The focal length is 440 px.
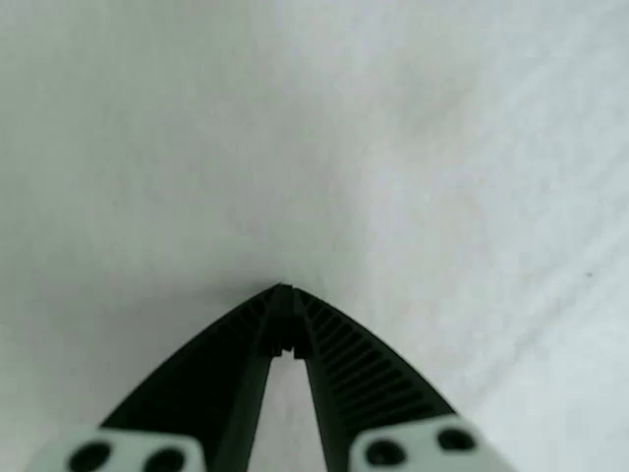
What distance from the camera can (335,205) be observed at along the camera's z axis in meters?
0.114

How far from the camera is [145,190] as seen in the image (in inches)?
4.58

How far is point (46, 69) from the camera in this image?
113mm

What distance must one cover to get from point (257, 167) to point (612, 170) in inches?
3.47

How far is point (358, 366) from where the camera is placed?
9.4 centimetres

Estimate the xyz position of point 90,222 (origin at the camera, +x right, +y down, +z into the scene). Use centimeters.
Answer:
(-6.0, -0.3, 11.8)

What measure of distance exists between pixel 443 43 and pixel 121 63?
79 mm

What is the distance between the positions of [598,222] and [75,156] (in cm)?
13.4

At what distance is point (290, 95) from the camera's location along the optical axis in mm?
110

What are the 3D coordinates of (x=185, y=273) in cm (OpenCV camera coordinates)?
(-3.5, 1.0, 11.9)

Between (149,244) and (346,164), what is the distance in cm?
5.6

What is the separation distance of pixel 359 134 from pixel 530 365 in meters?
0.076

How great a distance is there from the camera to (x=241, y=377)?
0.293 feet

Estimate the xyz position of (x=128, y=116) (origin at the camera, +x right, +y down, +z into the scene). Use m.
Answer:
(-0.047, -0.030, 0.113)

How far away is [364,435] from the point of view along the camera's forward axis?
0.247 ft

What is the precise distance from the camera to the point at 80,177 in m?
0.117

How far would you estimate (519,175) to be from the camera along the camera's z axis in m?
0.111

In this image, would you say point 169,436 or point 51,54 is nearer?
point 169,436

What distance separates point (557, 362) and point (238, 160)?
99 millimetres
